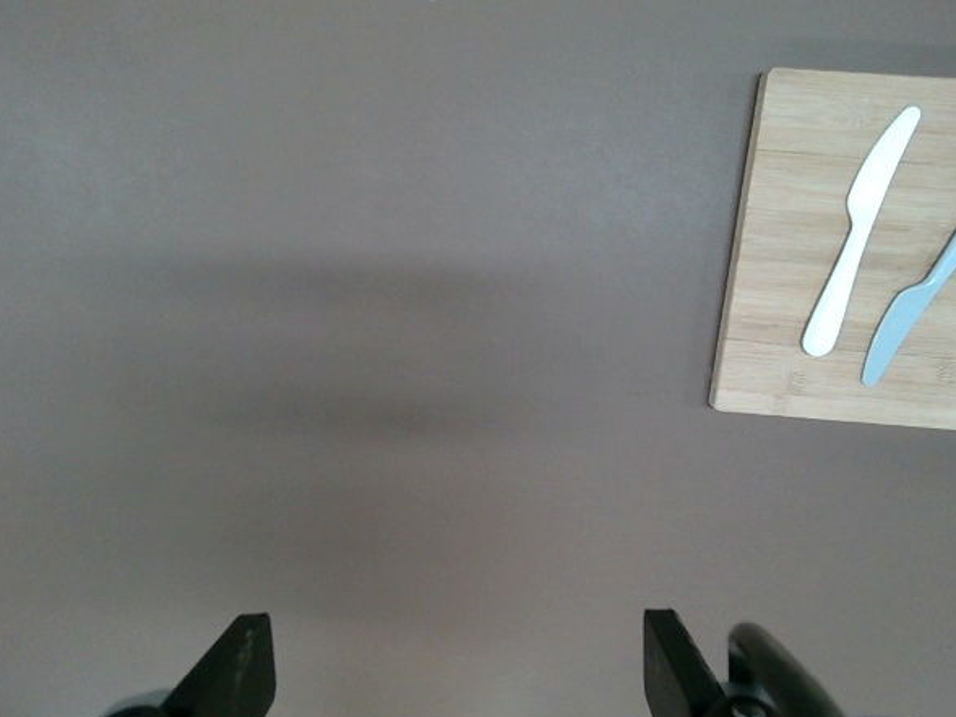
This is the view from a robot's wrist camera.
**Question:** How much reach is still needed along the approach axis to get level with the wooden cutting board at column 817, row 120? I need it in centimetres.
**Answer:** ~27.6 centimetres.

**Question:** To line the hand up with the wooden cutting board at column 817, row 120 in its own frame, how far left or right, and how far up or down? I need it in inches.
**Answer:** Right: 8.9 inches, up: 8.3 inches.

